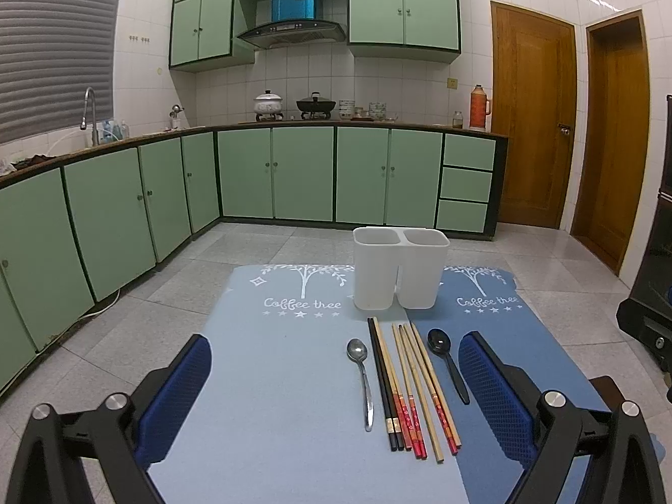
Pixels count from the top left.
### Is the breadth of the white utensil holder @ (406, 261) smaller than 3 in?
A: No
B: Yes
A

### Depth estimate for the steel spoon @ (355, 350), please.
A: 64.7 in
B: 40.8 in
C: 25.7 in
D: 16.2 in
D

